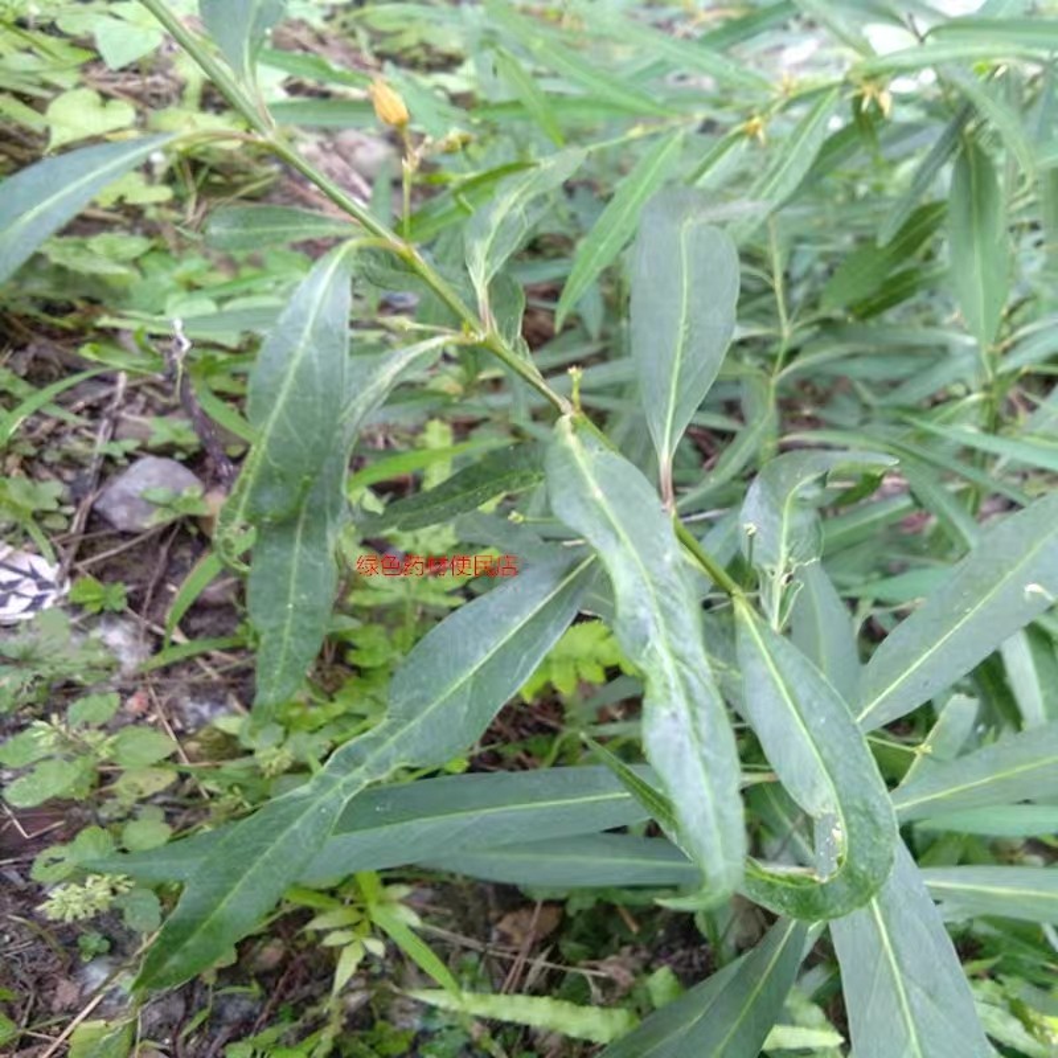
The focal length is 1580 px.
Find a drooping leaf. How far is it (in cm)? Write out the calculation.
Position in the image: (657, 644)
Endpoints: (570, 418), (737, 882)
Apparent size = sqrt((737 - 570)^2 + (882 - 418)^2) = 493 px
True size ≈ 9.2 cm
Distance = focal length * true size / apparent size = 1580 * 9.2 / 493 = 29.5 cm
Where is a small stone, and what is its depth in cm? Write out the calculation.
Position in the image: (132, 489)
Endpoints: (103, 517), (185, 467)
Apparent size = sqrt((185 - 103)^2 + (517 - 467)^2) = 96 px
True size ≈ 3.2 cm
Distance = focal length * true size / apparent size = 1580 * 3.2 / 96 = 52.7 cm
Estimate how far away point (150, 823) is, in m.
0.439
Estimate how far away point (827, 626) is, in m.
0.433
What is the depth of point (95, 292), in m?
0.569
